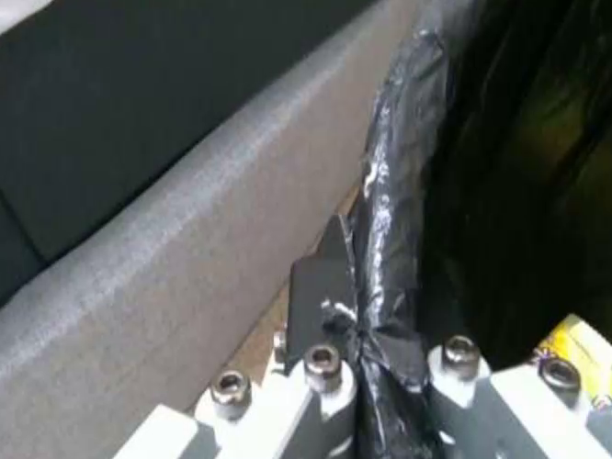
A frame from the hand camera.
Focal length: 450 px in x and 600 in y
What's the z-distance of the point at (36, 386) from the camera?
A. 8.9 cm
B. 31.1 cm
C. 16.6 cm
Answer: B.
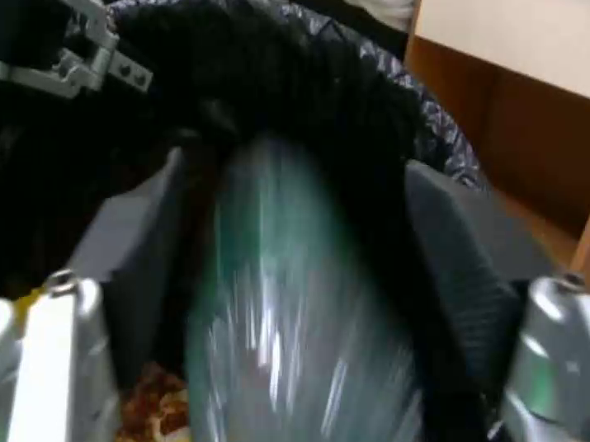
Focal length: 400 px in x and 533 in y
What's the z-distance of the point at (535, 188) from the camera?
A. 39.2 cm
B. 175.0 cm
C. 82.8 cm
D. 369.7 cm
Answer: C.
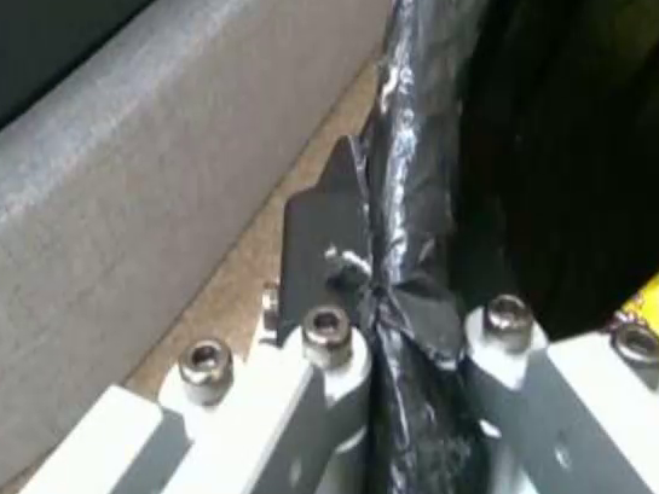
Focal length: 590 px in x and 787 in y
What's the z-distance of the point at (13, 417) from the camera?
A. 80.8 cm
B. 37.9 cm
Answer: B.
